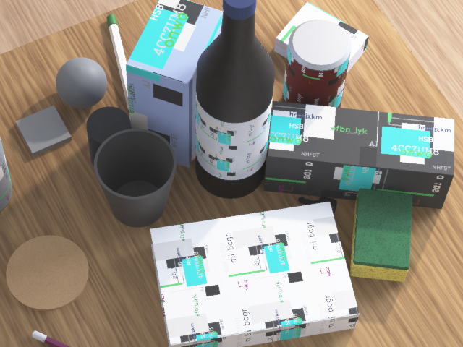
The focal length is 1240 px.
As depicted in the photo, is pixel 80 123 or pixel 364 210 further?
pixel 80 123

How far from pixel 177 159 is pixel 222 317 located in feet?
0.671

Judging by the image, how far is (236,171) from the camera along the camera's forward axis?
50.86 inches

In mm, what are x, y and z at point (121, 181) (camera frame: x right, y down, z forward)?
(-118, 8, 1334)

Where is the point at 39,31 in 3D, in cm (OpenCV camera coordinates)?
(-38.4, -28.4, 248.6)

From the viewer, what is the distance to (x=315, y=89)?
131.5 centimetres

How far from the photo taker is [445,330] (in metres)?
1.270

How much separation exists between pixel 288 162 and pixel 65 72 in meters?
0.267

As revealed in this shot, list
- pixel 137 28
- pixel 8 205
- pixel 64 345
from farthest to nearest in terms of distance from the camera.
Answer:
pixel 137 28 → pixel 8 205 → pixel 64 345

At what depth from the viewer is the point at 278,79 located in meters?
1.422

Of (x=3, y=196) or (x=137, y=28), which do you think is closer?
(x=3, y=196)

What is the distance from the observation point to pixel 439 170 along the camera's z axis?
4.207ft

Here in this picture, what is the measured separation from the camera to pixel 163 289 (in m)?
1.245

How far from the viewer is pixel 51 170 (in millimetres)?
1352

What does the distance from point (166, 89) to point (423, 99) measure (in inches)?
13.03

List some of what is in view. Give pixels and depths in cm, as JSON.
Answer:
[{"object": "can", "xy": [317, 63], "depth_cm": 128.5}, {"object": "ball", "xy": [81, 82], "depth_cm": 134.9}]

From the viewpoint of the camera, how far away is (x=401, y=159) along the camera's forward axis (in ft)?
4.224

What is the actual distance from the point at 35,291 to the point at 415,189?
1.346ft
